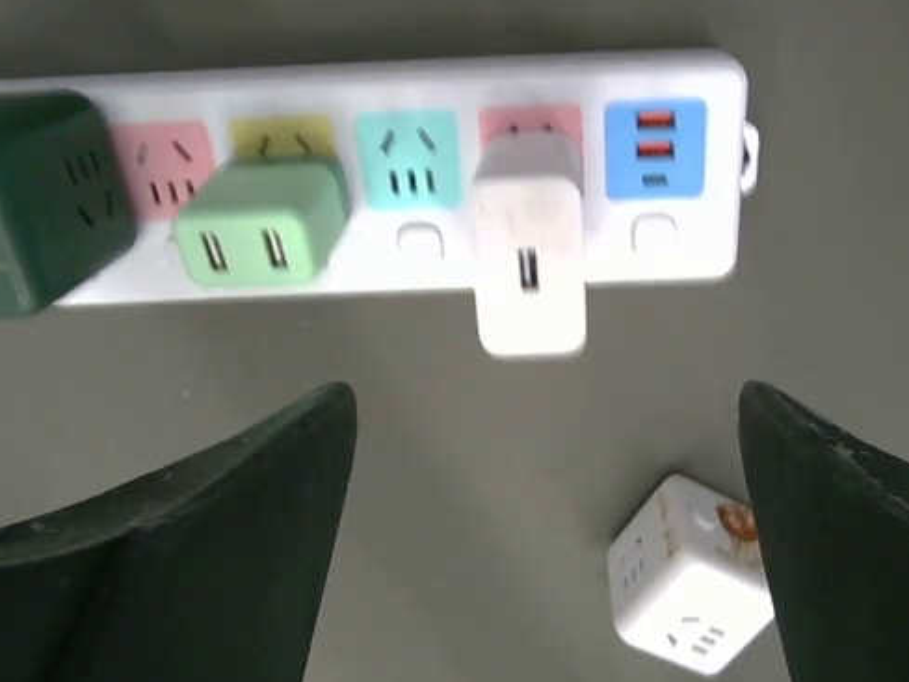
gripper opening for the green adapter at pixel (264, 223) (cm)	5.0
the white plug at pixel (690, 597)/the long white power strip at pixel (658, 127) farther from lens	white plug
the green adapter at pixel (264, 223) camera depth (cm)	21.0
